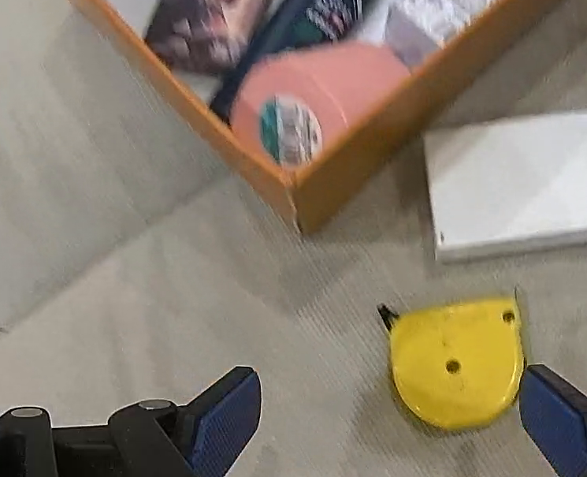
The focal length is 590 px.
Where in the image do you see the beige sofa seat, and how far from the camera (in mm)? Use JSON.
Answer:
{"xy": [88, 153], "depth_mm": 321}

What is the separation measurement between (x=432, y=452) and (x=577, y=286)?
87 mm

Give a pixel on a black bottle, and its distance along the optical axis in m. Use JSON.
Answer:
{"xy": [321, 7], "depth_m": 0.260}

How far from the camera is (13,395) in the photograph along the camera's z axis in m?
0.277

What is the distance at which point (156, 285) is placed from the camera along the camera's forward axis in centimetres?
27.4

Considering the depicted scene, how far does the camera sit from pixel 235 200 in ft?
0.934

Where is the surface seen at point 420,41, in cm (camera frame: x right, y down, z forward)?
(5.4, -8.8, 24.5)

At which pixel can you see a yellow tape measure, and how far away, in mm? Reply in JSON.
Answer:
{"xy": [458, 370], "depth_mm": 199}

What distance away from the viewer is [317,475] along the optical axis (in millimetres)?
212

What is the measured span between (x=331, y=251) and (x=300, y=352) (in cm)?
4.6

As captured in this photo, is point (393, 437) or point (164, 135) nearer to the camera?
point (393, 437)

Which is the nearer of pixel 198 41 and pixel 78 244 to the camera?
pixel 198 41

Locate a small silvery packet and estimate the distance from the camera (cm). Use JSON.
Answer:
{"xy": [439, 3], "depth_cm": 24.3}

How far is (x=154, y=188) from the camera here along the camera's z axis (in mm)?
322

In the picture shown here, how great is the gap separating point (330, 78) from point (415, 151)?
0.071m

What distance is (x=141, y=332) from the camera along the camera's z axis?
264mm

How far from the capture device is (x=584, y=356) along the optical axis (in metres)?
0.201

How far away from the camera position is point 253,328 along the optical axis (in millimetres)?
247

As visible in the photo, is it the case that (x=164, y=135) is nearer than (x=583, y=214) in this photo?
No

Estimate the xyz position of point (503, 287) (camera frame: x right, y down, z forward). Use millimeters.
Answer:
(82, 20, 221)
